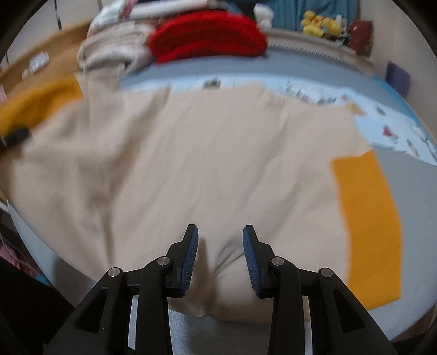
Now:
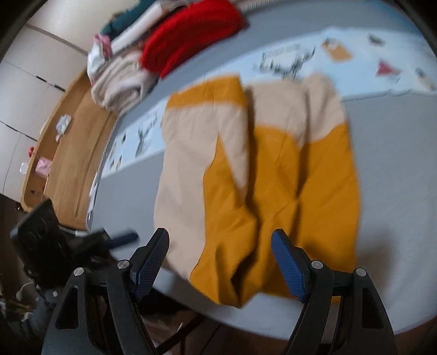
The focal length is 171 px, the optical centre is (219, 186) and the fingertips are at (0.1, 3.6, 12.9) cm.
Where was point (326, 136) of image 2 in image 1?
[361, 156]
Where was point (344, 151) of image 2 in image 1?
[377, 173]
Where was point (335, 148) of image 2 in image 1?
[369, 168]
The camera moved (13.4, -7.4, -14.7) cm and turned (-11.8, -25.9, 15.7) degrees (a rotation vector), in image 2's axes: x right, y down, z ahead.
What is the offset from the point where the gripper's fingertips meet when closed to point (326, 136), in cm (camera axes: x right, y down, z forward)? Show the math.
Same point in image 1: (361, 156)
Lens distortion: too large to triangulate
Estimated depth: about 22.9 cm
Right of the camera: about 17.4 cm
Down from the camera: about -8.1 cm
From the fingertips = (right, down, depth) - fingertips = (17.4, -8.1, 22.9) - (0.1, 3.6, 12.9) = (17.3, -11.7, 10.0) cm
Between the fingers? no
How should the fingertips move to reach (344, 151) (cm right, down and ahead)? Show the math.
Same point in image 1: (377, 173)
Lens distortion: too large to triangulate
Estimated depth: about 20.7 cm
Right of the camera: about 19.3 cm
Down from the camera: about -5.4 cm
From the fingertips = (right, down, depth) - fingertips = (19.3, -5.4, 20.7) - (0.1, 3.6, 12.9) = (19.2, -9.0, 7.8) cm
Between the fingers? no
